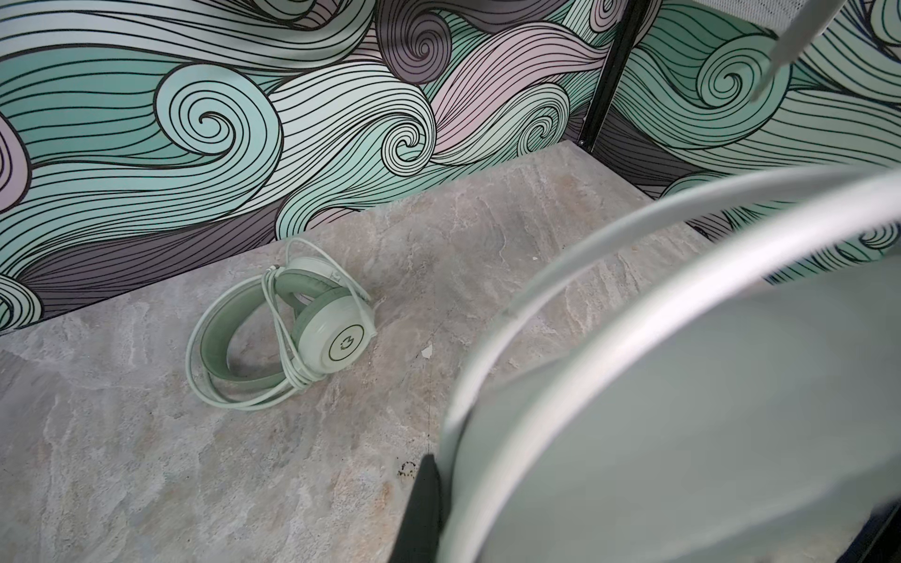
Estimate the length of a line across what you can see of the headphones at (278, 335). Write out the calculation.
Physical size ≈ 24.2 cm
Edge pixels: (201, 399), (350, 276)
Size in pixels = √((350 − 201)² + (399 − 276)²) = 193 px
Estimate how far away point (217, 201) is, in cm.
50.1
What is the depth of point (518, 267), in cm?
54.1
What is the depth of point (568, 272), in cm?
7.2
